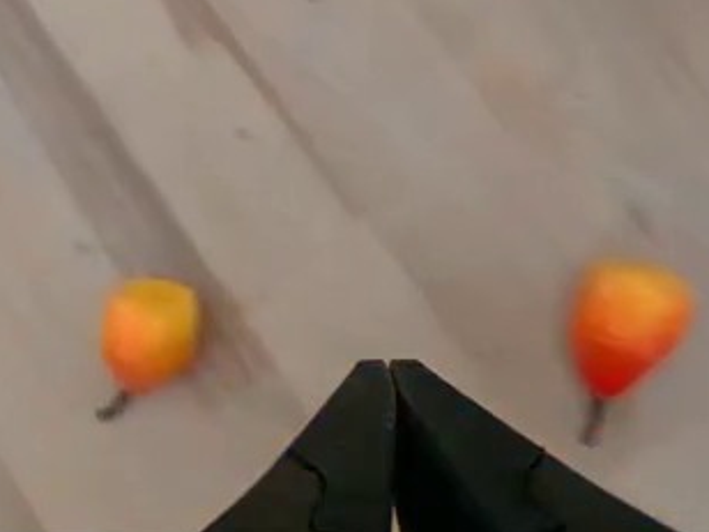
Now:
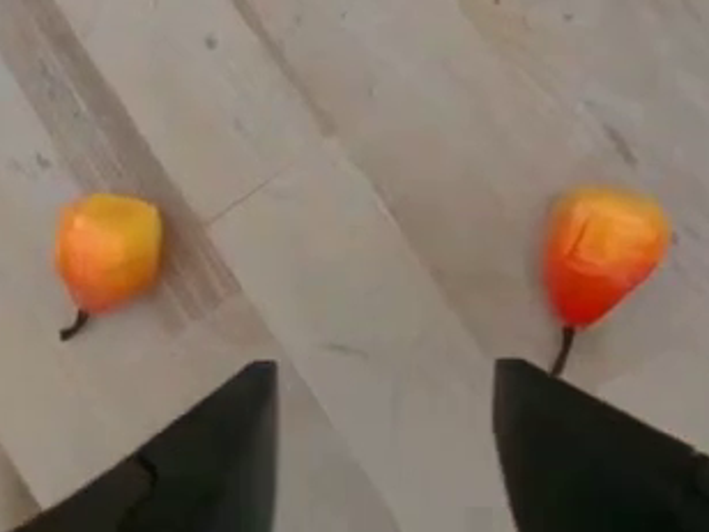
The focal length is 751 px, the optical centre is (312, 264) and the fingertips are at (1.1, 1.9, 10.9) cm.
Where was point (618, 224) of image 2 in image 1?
[642, 299]
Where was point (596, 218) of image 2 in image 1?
[620, 292]
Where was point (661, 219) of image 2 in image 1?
[684, 291]
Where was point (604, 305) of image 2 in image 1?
[632, 376]
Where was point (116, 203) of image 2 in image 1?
[155, 289]
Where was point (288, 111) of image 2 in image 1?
[319, 196]
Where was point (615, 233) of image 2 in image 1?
[640, 308]
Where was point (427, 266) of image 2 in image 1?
[456, 342]
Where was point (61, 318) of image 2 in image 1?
[97, 399]
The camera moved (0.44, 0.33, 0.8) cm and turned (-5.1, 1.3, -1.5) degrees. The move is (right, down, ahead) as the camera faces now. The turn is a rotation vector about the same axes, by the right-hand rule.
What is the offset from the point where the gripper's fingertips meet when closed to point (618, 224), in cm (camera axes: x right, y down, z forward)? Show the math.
Same point in image 1: (642, 299)
Lens distortion: small, but there's too little parallax to triangulate reliably
Estimated depth ≈ 17.5 cm
Right of the camera = (x - centre x) × depth / focal length = (618 - 312) × 17.5 / 751 = 7.1 cm
Down from the camera = (y - centre y) × depth / focal length = (224 - 264) × 17.5 / 751 = -0.9 cm
From the fingertips = (right, down, depth) - fingertips = (7.1, -0.9, 17.5) - (1.1, 1.9, 10.9) = (6.0, -2.8, 6.6) cm
If I closed now, would that point be between the fingertips? no
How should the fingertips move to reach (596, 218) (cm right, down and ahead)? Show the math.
Same point in image 1: (620, 292)
Lens distortion: small
Without the rotation = (620, 292) rotated by (5.1, -1.3, 1.5) degrees = (600, 233)
Parallax in y = 233 - 218 = 15 px
Pixels from centre = 233 - 264 = -31 px
Depth = (focal length × move down - pixels from centre × move ahead) / parallax = (751 × 0.33 - (-31) × 0.8) / 15 = (247.83 - (-24.8)) / 15 = 272.63 / 15 = 18.2 cm
Right of the camera = (x - centre x) × depth / focal length = (596 - 312) × 18.2 / 751 = 6.9 cm
Down from the camera = (y - centre y) × depth / focal length = (218 - 264) × 18.2 / 751 = -1.1 cm
From the fingertips = (right, down, depth) - fingertips = (6.9, -1.1, 18.2) - (1.1, 1.9, 10.9) = (5.8, -3.0, 7.3) cm
If I closed now, would that point be between the fingertips? no
